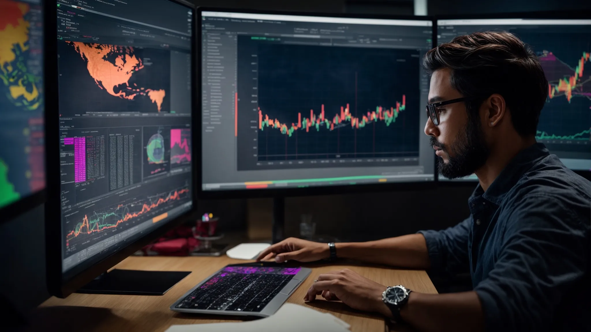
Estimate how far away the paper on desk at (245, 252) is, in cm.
138.5
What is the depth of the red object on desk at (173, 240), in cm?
137.7
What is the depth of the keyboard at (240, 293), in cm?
100.2
